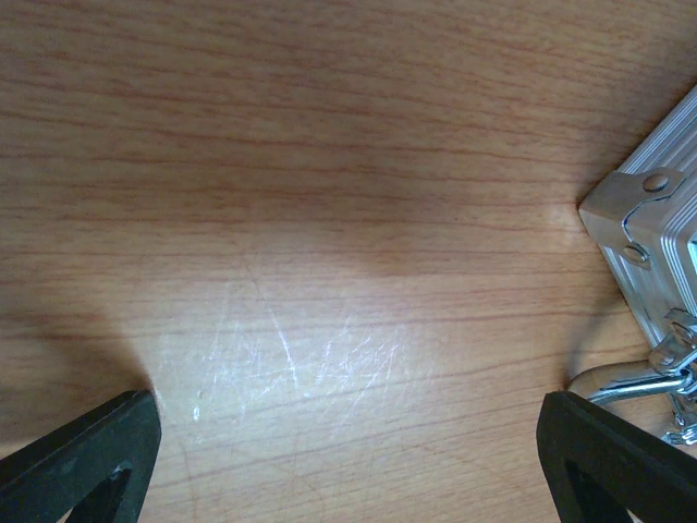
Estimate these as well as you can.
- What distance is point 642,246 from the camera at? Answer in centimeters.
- 11.1 cm
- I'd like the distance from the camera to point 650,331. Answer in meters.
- 0.145 m
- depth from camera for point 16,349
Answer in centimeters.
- 8.3 cm
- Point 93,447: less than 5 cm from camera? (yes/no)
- no
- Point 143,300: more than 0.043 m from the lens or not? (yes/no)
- yes
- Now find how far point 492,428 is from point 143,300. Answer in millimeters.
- 121 mm
